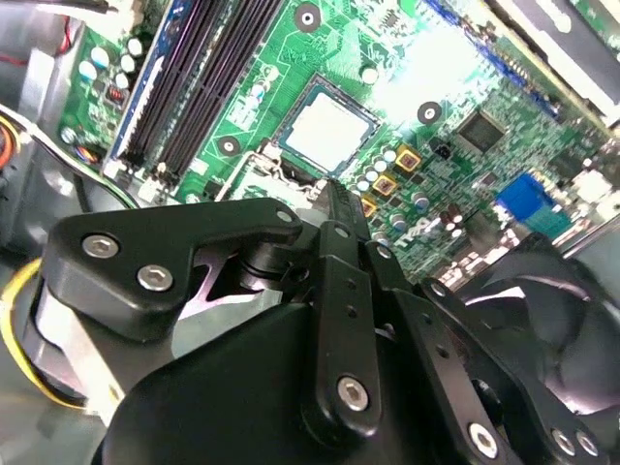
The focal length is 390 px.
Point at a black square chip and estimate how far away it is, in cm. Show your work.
Pixel: (479, 130)
Endpoints: (470, 143), (491, 120)
Size in the image = √((491 − 470)² + (143 − 120)²) = 31 px
Real size ≈ 1.5 cm
Depth = focal length × real size ÷ size in the image = 390 × 1.5 ÷ 31 = 18.9 cm
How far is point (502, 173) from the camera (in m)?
0.214
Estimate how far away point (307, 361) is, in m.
0.072
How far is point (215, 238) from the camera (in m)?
0.093
